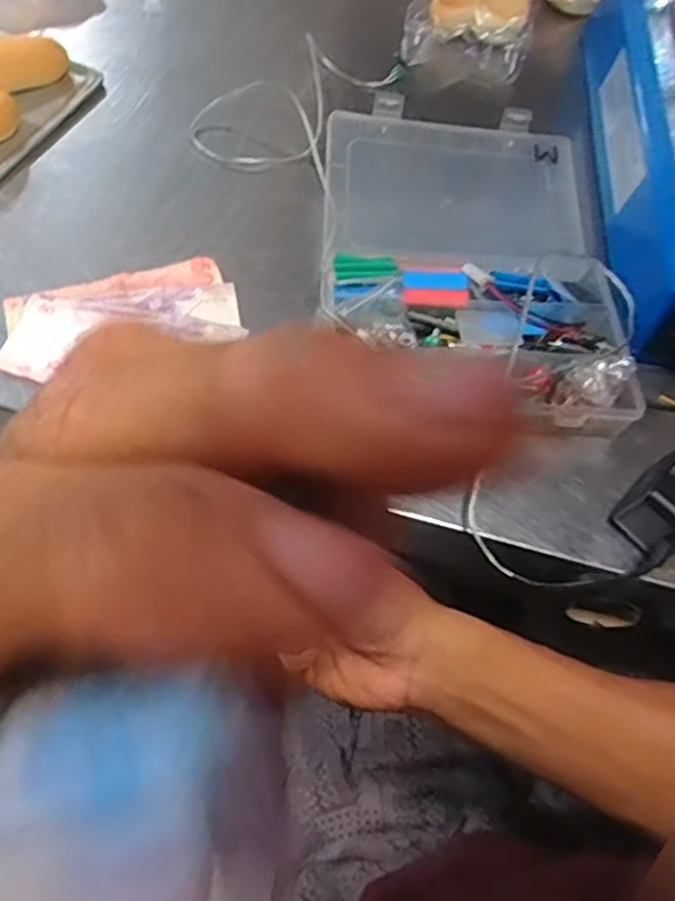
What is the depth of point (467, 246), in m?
0.495
